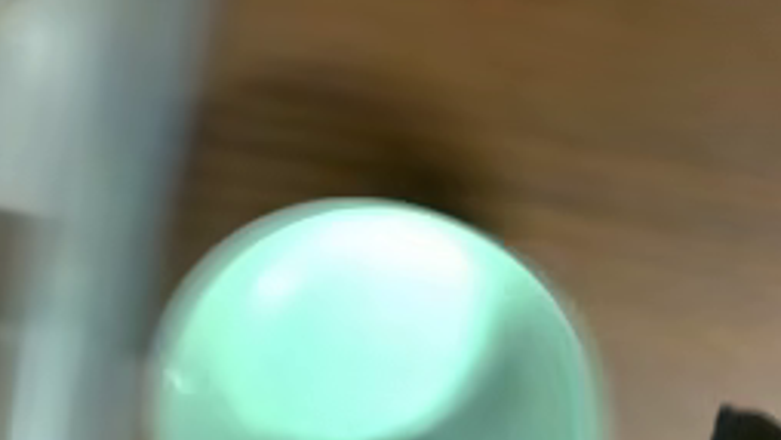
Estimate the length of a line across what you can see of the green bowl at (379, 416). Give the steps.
Actual size ≈ 12.6 cm
Edges: (155, 421), (604, 421)
Size in pixels = 604 - 155 = 449 px
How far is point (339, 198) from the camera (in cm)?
31.2
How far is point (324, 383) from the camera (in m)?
0.316
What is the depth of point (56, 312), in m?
0.327
